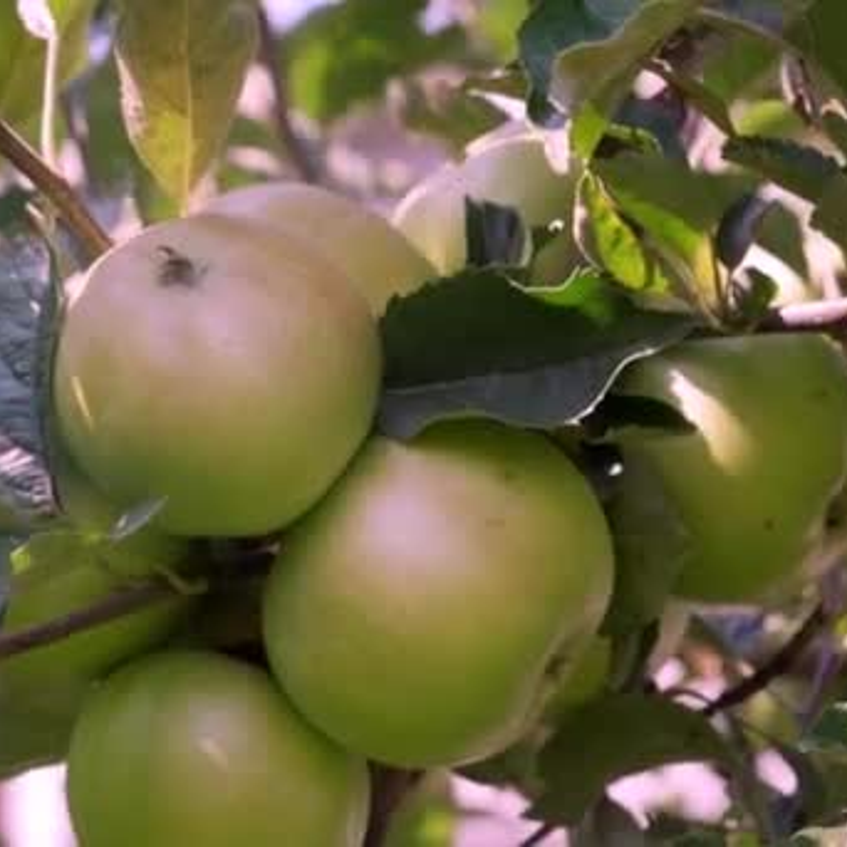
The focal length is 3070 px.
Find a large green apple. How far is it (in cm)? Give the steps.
Pixel: (437, 593)
Opposite edges: (313, 721), (565, 456)
Size in the image = sqrt((565 - 313)^2 + (721 - 456)^2) = 366 px
Actual size: about 7.3 cm
Depth = focal length * actual size / size in the image = 3070 * 7.3 / 366 = 61.2 cm
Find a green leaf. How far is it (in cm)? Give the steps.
Pixel: (511, 350)
Opposite edges: (387, 367), (694, 323)
Size in the image = sqrt((694 - 387)^2 + (367 - 323)^2) = 310 px
Actual size: about 6.3 cm
Depth = focal length * actual size / size in the image = 3070 * 6.3 / 310 = 62.4 cm
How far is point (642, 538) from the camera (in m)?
0.643
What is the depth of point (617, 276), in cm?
63.5
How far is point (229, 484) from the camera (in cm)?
60.5
